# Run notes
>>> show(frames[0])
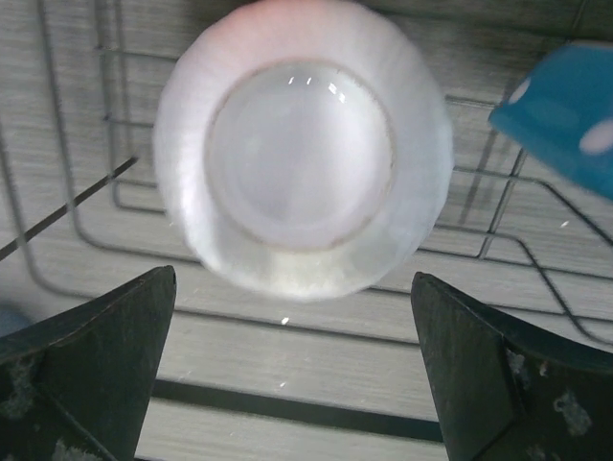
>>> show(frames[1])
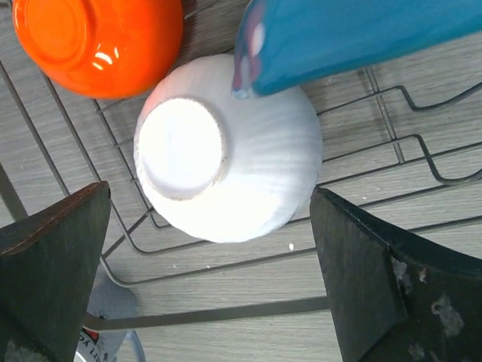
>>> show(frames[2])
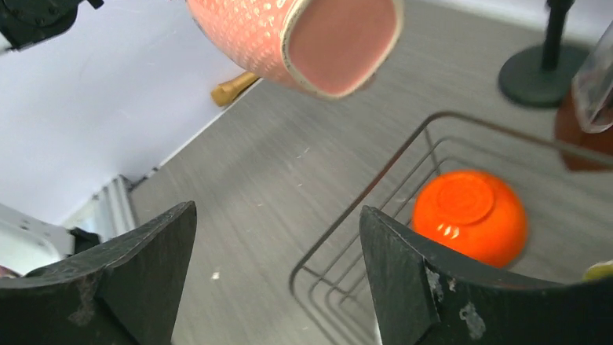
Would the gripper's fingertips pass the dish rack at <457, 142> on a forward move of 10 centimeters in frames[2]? Nope
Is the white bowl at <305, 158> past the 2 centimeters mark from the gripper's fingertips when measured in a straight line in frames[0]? Yep
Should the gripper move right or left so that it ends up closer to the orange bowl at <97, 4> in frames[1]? Left
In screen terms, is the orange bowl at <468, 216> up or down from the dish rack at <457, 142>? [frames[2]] Down
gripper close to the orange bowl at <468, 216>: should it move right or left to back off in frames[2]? Left
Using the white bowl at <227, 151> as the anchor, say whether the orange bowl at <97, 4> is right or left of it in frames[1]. Left
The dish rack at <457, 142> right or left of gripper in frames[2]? Right
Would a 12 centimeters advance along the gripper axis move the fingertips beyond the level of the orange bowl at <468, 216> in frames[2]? Yep
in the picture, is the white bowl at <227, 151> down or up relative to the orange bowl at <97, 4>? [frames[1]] Down
